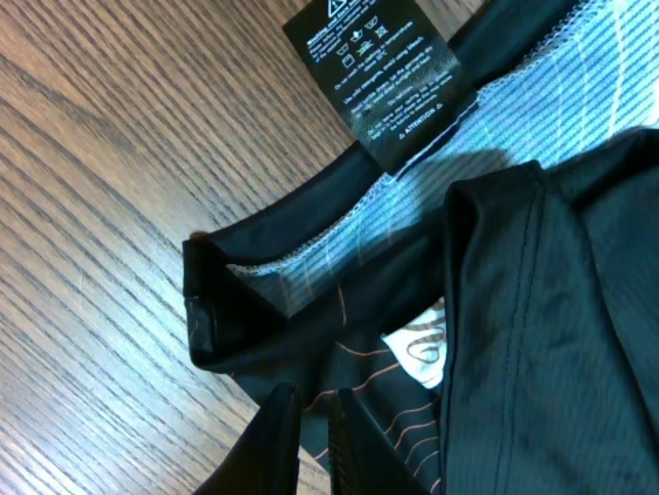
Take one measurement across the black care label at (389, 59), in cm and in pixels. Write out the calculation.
Actual span: about 3.0 cm
Edge pixels: (332, 102), (433, 28)
Span in pixels = sqrt((433 - 332)^2 + (102 - 28)^2) = 125 px
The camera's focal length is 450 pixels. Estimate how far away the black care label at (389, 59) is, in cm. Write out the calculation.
Depth = focal length * actual span / span in pixels = 450 * 3.0 / 125 = 10.8 cm
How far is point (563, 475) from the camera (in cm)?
14.5
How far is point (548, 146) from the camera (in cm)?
12.4
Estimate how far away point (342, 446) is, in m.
0.070
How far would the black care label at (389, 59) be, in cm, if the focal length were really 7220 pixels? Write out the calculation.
Depth = focal length * actual span / span in pixels = 7220 * 3.0 / 125 = 173.3 cm
